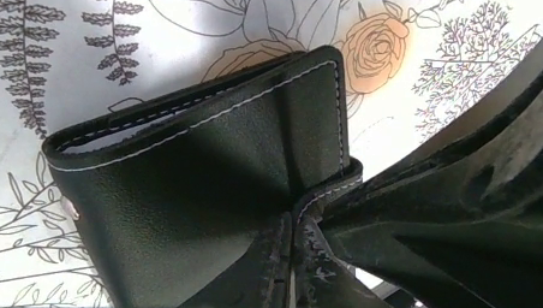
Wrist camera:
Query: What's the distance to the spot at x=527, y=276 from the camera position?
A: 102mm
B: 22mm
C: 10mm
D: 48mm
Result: A: 102mm
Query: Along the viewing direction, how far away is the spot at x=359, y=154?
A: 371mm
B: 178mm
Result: B: 178mm
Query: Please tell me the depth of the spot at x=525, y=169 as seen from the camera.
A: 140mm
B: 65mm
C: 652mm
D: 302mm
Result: B: 65mm
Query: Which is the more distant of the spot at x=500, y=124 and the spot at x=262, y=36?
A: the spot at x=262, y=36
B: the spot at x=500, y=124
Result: A: the spot at x=262, y=36
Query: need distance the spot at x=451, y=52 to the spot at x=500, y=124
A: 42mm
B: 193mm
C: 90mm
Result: C: 90mm
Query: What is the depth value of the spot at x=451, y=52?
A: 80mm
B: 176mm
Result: B: 176mm
